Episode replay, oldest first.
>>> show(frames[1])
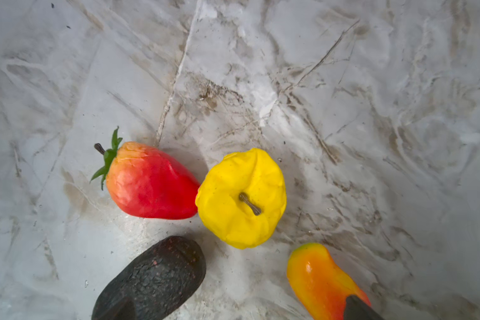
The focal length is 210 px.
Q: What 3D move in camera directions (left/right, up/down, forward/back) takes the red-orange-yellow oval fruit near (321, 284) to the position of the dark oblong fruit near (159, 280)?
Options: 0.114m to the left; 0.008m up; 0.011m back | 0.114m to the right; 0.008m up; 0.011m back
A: 0.114m to the left; 0.008m up; 0.011m back
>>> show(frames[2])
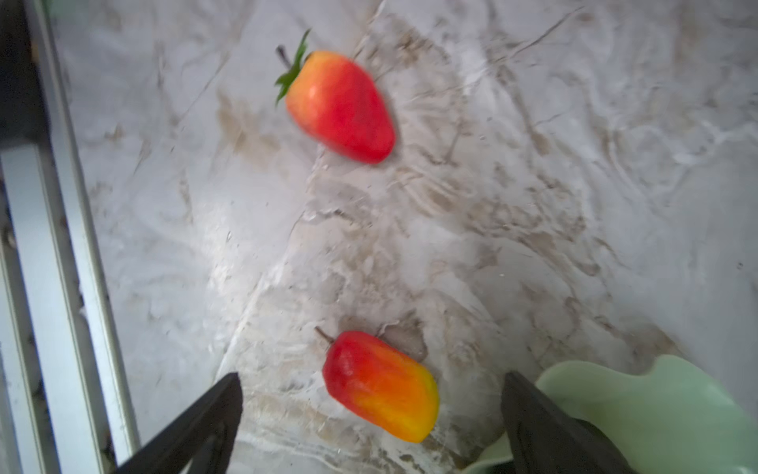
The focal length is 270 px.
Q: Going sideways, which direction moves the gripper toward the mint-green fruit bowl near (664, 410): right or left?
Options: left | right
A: right
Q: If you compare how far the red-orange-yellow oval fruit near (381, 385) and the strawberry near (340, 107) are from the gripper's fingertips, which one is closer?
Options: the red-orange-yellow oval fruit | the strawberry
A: the red-orange-yellow oval fruit
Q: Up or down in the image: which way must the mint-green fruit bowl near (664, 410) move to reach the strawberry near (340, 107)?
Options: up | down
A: up
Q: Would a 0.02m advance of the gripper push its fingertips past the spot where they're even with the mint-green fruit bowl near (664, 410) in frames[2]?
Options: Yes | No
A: No
